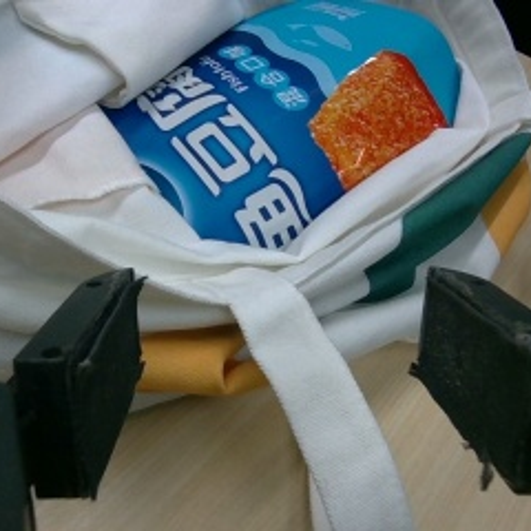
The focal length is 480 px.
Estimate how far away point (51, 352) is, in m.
0.070
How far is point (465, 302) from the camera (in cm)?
8.6
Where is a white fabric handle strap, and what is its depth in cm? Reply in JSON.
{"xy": [346, 450], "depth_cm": 12.9}
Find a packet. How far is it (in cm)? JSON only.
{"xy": [317, 91], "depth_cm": 23.3}
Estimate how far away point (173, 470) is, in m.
0.197
